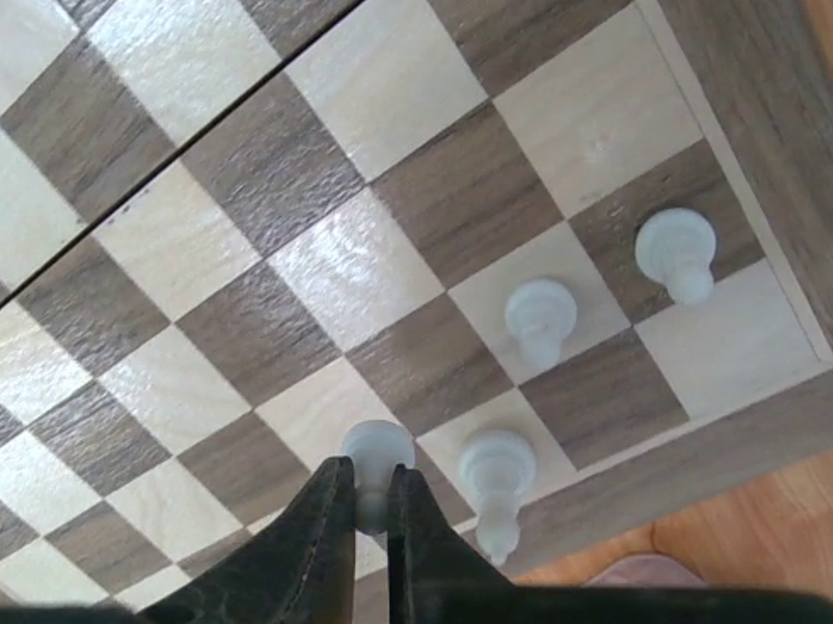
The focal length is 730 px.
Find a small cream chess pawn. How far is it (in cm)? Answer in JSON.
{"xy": [677, 232], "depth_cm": 14.8}
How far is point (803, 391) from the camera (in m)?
0.168
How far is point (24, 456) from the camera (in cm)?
21.1
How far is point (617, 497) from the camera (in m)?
0.191
